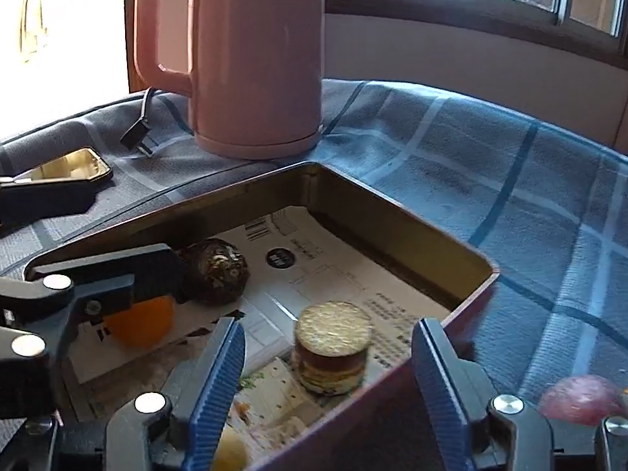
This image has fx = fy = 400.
If depth keying removed only the more distant of the snack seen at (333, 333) and the pink electric kettle, would the pink electric kettle disappear from the picture? yes
In top-left-origin pixel coordinates, would checking whether the y of the snack exceeds the y of the pink electric kettle return true? yes
After a quarter turn clockwise of the image, which of the snack or the pink electric kettle lies closer to the left edge? the snack
If the snack and the pink electric kettle were slid sideways until both sat on one line of sight from the camera, which would be hidden behind the other, the snack or the pink electric kettle? the pink electric kettle
